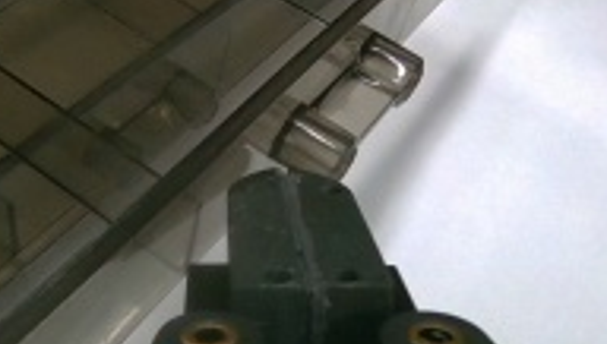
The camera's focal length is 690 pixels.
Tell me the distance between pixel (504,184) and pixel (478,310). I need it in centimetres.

4.3 centimetres

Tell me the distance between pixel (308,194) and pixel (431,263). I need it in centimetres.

7.3 centimetres

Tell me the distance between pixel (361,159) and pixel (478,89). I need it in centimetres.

5.3 centimetres

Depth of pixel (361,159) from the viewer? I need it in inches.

7.2 inches

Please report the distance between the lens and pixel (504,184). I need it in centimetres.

19.1 centimetres

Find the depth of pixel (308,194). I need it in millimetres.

103 millimetres

